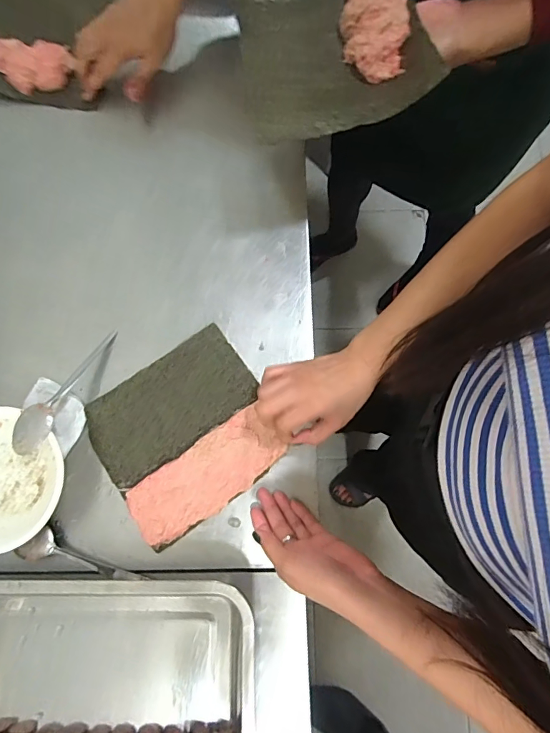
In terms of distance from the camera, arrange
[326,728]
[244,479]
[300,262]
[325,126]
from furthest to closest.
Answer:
1. [326,728]
2. [300,262]
3. [244,479]
4. [325,126]

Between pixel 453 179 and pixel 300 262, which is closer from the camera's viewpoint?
pixel 300 262

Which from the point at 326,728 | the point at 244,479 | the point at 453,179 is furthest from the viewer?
the point at 326,728

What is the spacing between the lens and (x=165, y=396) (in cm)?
48.0

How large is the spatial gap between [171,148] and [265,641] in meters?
0.596

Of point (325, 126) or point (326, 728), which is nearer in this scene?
point (325, 126)

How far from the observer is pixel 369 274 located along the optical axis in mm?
1342

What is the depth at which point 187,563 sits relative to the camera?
451mm

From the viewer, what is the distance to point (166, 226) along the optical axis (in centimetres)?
55.7

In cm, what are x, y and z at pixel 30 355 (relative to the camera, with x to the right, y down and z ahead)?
(-29.1, -1.2, 50.5)

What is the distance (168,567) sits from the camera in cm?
45.2

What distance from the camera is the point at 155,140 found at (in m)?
0.568

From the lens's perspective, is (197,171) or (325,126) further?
(197,171)

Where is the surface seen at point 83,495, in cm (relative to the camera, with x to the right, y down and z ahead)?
(-21.5, 14.5, 47.2)

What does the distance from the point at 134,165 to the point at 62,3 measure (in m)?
0.264

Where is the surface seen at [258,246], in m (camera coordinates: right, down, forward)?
(-0.023, -0.148, 0.543)

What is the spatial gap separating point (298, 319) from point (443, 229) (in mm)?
738

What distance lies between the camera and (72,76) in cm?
58.3

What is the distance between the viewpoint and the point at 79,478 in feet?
1.559

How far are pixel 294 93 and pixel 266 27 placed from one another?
0.072 metres

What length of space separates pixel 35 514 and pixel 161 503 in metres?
0.131

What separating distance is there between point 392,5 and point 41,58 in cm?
43.3

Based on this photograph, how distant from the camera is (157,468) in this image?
0.476m
